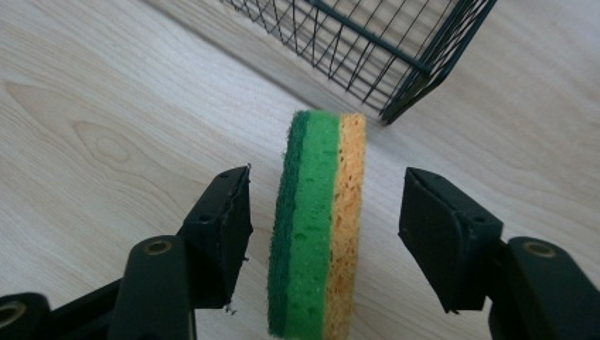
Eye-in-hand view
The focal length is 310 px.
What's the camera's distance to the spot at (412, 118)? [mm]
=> ~199 millimeters
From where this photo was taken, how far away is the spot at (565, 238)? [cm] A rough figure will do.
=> ~19 centimeters
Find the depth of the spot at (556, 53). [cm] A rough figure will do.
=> ~20 centimeters
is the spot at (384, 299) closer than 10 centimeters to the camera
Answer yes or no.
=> no
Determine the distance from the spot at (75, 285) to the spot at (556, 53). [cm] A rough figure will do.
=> ~34 centimeters
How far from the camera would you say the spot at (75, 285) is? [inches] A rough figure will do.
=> ~8 inches
